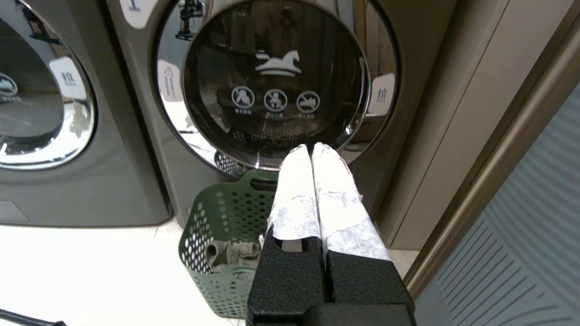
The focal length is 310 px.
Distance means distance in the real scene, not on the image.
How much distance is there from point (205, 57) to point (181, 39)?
5.5cm

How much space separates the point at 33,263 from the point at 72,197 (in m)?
0.249

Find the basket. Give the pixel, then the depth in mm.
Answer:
(217, 216), 897 mm

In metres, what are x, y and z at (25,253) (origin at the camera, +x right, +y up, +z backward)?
(-0.854, -0.291, -0.979)

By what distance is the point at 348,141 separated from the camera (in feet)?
2.514

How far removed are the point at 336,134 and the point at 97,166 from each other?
26.36 inches

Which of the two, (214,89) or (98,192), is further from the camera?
(98,192)

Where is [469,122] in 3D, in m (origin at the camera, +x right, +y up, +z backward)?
(0.405, 0.090, -0.706)

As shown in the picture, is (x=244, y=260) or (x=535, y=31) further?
(x=244, y=260)

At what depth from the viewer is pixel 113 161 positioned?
860mm

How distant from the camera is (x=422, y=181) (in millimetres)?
838

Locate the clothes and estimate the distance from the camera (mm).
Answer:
[232,254], 907 mm

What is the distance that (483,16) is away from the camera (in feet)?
1.884

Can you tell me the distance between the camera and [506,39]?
578 mm

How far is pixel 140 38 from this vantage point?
612 millimetres

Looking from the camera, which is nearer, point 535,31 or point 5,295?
point 535,31

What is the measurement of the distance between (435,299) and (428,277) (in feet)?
0.118

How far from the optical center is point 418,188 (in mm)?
856

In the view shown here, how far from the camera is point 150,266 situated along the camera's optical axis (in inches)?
38.35
